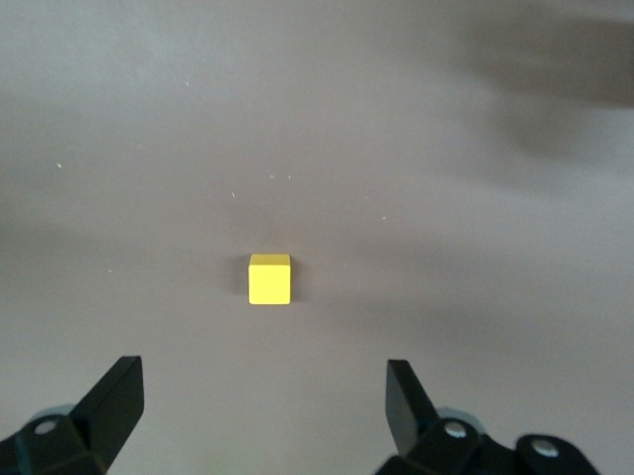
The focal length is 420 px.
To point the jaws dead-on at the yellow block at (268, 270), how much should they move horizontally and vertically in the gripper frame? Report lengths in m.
0.020 to the left, then 0.040 down
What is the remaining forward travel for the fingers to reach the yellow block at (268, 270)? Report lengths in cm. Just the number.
33.2
